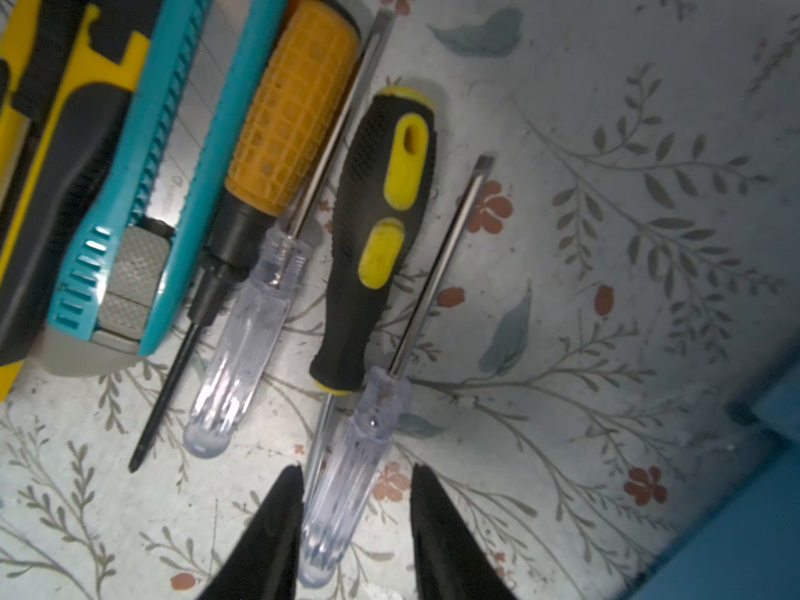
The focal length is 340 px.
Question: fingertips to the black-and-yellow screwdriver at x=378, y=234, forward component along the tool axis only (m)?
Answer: 0.027 m

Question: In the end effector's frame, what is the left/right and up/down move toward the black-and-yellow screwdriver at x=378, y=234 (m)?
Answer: right by 0.007 m, then up by 0.060 m

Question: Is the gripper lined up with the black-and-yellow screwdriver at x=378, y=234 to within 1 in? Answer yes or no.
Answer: no

